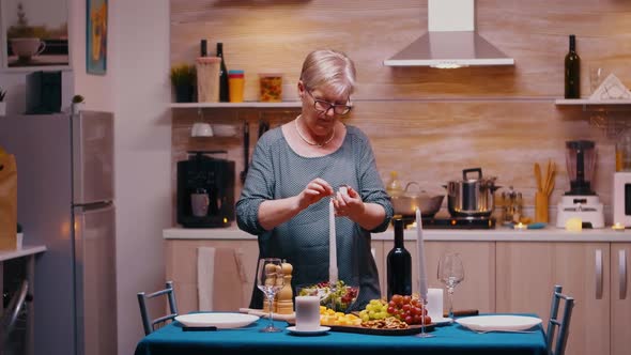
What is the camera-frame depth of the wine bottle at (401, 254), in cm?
285.7
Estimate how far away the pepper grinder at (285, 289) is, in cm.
290.8
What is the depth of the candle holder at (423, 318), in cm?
260.7
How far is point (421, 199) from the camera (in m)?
5.141
